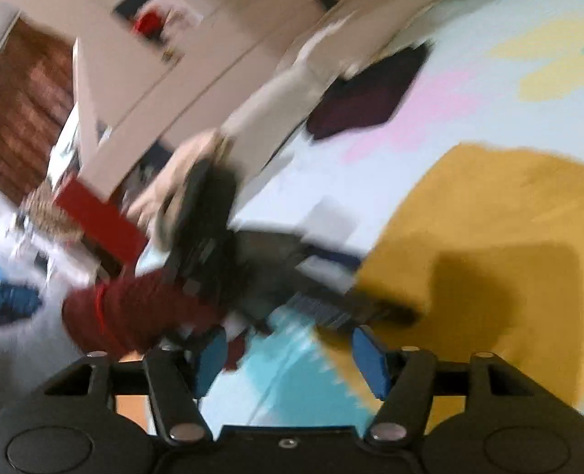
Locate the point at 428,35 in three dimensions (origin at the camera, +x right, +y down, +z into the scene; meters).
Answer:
(0.285, -0.431, 0.591)

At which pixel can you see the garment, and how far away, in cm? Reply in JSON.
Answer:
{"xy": [514, 248], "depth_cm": 21.2}

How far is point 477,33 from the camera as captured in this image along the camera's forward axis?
1.532ft

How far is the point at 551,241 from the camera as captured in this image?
0.628 ft

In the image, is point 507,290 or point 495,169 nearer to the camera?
point 507,290

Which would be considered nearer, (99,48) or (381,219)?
(381,219)

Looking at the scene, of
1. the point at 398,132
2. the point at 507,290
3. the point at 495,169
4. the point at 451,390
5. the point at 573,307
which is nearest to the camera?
the point at 451,390

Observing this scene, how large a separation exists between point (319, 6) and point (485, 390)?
1.118 metres

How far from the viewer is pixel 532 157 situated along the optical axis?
0.818 feet

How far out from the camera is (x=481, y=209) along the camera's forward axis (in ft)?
0.846

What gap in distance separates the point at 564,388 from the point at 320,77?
694 millimetres

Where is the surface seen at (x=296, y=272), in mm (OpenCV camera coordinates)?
(3, 22, 214)

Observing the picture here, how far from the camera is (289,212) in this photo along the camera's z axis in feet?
1.598

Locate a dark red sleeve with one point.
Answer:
(136,316)

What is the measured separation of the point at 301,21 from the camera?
88.7 centimetres

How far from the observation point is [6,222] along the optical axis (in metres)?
2.212

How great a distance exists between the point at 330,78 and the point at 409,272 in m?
0.550

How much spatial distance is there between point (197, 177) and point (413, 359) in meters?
0.170

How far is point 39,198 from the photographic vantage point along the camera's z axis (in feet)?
4.818
